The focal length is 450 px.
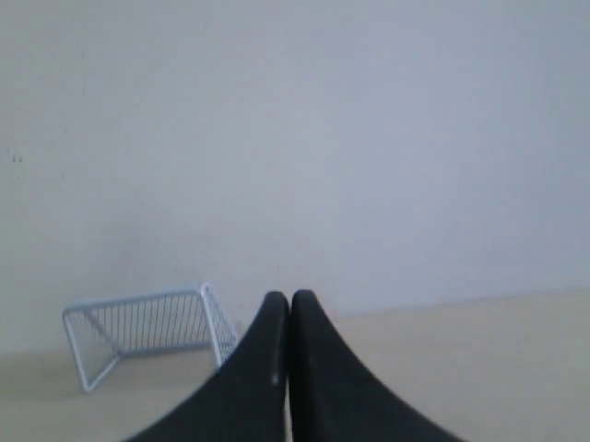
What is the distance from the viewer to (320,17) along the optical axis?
0.588 metres

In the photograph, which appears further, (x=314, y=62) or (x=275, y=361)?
(x=314, y=62)

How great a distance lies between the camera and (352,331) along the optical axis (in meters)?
0.663

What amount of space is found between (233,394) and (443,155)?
0.599 m

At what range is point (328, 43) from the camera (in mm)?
596

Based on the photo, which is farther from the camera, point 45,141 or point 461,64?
point 45,141

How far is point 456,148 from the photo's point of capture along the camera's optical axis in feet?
2.029

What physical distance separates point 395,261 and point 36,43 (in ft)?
1.935

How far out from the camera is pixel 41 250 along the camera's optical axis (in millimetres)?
712

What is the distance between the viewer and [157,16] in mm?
604

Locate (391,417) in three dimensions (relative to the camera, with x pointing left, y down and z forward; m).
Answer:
(-0.014, 0.031, 0.065)

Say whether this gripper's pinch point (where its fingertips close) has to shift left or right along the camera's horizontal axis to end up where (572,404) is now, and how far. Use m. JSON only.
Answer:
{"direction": "right", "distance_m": 0.272}

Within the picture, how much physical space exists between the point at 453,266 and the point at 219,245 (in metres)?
0.345

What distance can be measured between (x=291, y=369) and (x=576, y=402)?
476 millimetres

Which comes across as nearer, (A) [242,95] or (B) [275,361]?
(B) [275,361]

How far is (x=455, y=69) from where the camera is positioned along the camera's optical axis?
59.1cm

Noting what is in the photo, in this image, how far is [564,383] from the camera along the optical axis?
1.570ft

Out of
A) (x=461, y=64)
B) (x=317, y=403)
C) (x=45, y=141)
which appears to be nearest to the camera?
(x=317, y=403)

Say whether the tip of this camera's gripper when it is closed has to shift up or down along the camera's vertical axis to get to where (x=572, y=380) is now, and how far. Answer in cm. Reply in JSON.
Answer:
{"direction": "down", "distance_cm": 15.5}

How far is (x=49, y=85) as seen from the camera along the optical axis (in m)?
0.642

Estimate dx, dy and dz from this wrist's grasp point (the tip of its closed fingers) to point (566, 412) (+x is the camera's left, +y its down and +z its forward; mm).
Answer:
(-262, 169, 318)

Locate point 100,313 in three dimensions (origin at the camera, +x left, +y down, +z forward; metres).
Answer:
(0.276, 0.159, 0.656)

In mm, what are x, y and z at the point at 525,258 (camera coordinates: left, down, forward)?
(-330, 79, 652)

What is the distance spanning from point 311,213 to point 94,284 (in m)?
0.362

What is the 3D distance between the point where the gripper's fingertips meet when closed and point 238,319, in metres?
0.625

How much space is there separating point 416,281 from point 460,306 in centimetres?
7.4

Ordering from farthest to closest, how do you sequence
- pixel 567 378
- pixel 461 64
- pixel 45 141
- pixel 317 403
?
pixel 45 141, pixel 461 64, pixel 567 378, pixel 317 403
